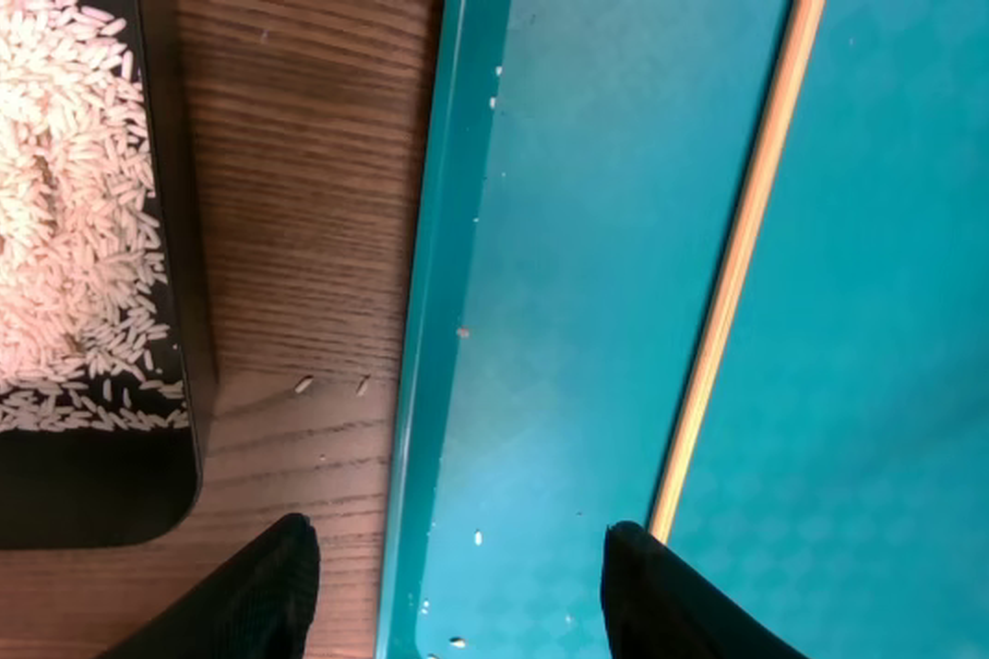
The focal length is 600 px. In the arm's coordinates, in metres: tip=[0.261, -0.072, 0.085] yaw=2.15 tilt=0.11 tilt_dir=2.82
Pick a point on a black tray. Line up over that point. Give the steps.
Black tray: pixel (85, 488)
Spot straight below the gripper: (432, 332)
Gap right in the image ≈ -0.100 m
Gap up in the image ≈ -0.040 m
Image right, in the arm's axes = (cos(yaw), sin(yaw)) = (cos(2.15), sin(2.15)) = (-0.547, 0.837)
Image up, in the arm's axes = (-sin(yaw), cos(yaw)) = (-0.837, -0.547)
Move = gap right × image right + gap up × image up = -0.100 × (-0.547, 0.837) + (-0.040) × (-0.837, -0.547) = (0.088, -0.062) m
New position = tip + move = (0.261, -0.072) + (0.088, -0.062) = (0.349, -0.134) m
Distance to move = √(0.088² + (-0.062)²) = 0.108 m
Lined up before the move (within 0.02 m)? 0.108 ≥ 0.02, so no
